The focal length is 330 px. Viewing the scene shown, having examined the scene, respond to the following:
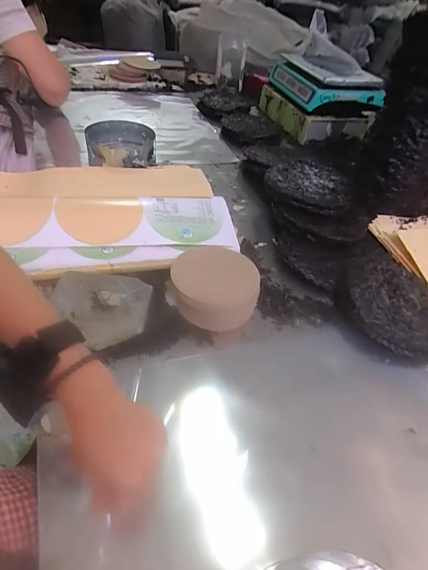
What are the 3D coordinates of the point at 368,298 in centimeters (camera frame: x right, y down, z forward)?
(26.7, 2.3, 57.2)

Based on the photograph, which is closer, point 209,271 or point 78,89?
point 209,271

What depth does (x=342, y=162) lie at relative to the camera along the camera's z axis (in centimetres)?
113.1

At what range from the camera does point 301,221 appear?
69.9 centimetres

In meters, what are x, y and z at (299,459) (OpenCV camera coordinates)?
(0.107, 0.219, 0.415)

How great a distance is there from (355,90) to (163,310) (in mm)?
955

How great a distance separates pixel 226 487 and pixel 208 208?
0.491 m

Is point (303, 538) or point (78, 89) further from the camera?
point (78, 89)

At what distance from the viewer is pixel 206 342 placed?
522mm

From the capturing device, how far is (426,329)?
0.554m

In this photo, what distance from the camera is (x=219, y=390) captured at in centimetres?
46.9

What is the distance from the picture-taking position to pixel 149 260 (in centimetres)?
59.1

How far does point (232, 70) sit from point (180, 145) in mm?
547

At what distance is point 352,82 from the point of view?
39.90 inches

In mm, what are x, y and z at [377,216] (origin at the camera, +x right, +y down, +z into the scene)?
(392, -165, 791)

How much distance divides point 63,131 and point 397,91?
926 millimetres

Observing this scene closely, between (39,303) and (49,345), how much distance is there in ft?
0.129

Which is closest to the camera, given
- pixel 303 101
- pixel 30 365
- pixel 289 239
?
pixel 30 365

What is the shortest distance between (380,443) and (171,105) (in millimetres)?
1217

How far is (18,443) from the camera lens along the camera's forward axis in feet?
1.892

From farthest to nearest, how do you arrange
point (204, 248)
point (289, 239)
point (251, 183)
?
point (251, 183) → point (289, 239) → point (204, 248)

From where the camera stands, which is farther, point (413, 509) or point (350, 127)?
point (350, 127)

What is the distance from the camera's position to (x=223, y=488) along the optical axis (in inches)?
15.35
